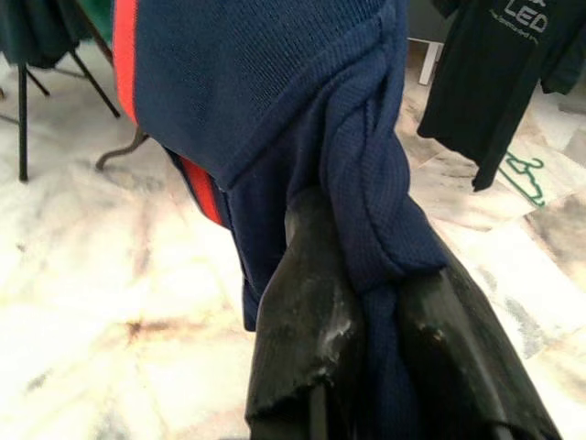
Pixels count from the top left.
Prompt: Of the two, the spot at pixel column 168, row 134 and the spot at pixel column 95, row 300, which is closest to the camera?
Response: The spot at pixel column 168, row 134.

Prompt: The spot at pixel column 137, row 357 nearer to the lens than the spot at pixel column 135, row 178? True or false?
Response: True.

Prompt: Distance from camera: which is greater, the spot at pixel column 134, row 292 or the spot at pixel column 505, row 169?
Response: The spot at pixel column 505, row 169.

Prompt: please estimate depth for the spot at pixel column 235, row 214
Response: 11.7 cm.

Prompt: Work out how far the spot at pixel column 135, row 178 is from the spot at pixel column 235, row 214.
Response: 110.9 cm.

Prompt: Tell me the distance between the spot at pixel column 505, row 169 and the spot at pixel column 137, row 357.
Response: 114.5 cm.

